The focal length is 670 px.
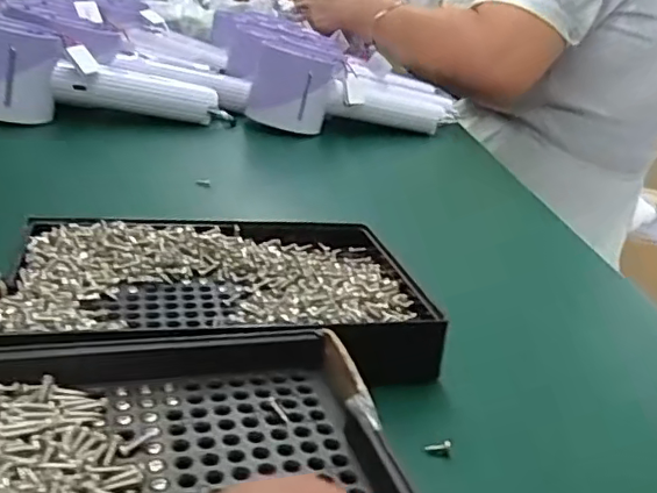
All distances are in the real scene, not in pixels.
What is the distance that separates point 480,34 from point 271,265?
1.740ft

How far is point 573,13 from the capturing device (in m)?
0.69

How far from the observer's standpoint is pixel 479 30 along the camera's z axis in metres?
0.70

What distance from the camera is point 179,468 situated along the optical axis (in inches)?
6.15

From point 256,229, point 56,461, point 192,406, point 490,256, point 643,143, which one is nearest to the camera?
point 56,461

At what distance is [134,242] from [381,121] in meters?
0.35

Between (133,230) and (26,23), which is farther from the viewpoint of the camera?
(26,23)

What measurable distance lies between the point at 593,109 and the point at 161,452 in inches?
29.56

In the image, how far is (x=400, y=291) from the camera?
24.7 centimetres

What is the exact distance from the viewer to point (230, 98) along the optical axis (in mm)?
553

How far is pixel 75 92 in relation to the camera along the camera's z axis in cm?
46.9

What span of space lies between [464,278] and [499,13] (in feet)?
0.92

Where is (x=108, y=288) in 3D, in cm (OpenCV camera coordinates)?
(-7.4, 1.4, 22.8)

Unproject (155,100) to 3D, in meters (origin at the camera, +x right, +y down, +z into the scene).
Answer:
(-0.127, -0.107, 0.499)

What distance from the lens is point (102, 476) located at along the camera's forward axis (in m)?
0.15

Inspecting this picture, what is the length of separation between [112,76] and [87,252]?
0.902 ft

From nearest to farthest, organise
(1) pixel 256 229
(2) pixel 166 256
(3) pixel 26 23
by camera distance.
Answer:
(2) pixel 166 256
(1) pixel 256 229
(3) pixel 26 23

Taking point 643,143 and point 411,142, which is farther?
point 643,143

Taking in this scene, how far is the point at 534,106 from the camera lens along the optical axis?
0.78 metres

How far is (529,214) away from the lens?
637 mm

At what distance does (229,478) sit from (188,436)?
0.059 feet

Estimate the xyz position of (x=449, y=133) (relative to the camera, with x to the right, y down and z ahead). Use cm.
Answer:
(10.9, -10.2, 59.8)
